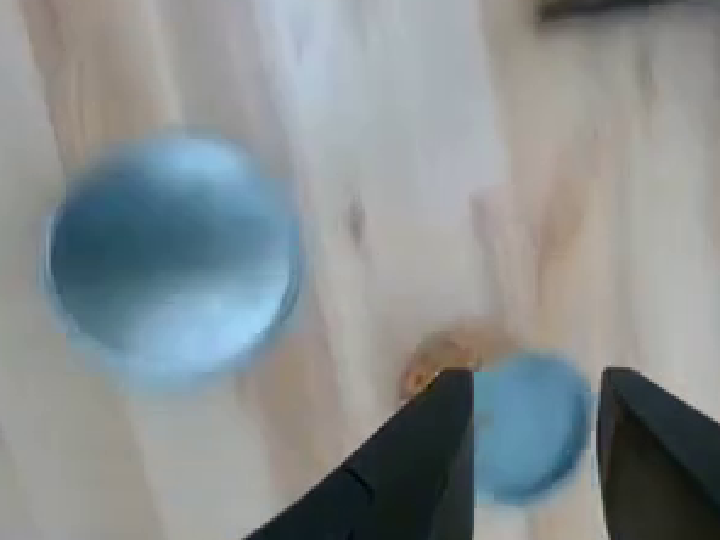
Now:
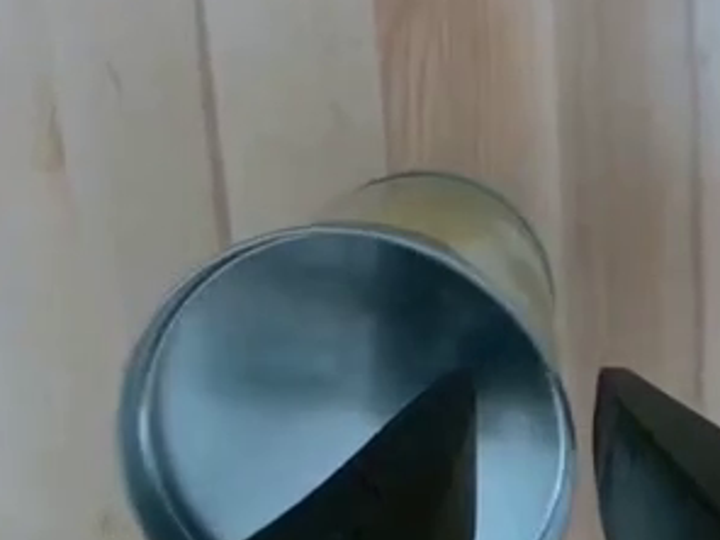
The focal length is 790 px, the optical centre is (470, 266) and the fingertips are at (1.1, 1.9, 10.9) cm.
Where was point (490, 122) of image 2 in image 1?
[136, 132]
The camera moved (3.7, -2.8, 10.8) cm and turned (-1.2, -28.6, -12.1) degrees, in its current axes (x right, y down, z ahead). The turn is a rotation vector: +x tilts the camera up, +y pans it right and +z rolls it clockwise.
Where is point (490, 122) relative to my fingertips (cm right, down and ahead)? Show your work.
Match in image 1: (136, 132)
Lens distortion: small
Without the rotation = (136, 132) rotated by (1.2, 28.6, 12.1) degrees = (580, 102)
Parallax in x = 580 − 490 = 90 px
Pixels from centre = 580 − 470 = 110 px
Depth = (focal length × move right − pixels from centre × move ahead) ÷ parallax = (790 × 3.7 − 110 × 10.8) ÷ 90 = (2923 − 1188) ÷ 90 = 1735 ÷ 90 = 19.3 cm
Right of the camera = (x − centre x) × depth ÷ focal length = (490 − 470) × 19.3 ÷ 790 = 0.5 cm
Down from the camera = (y − centre y) × depth ÷ focal length = (122 − 266) × 19.3 ÷ 790 = -3.5 cm
Offset = (right, down, depth) − fingertips = (0.5, -3.5, 19.3) − (1.1, 1.9, 10.9) = (-0.6, -5.4, 8.4) cm
Would closing now pinch that exact spot? no
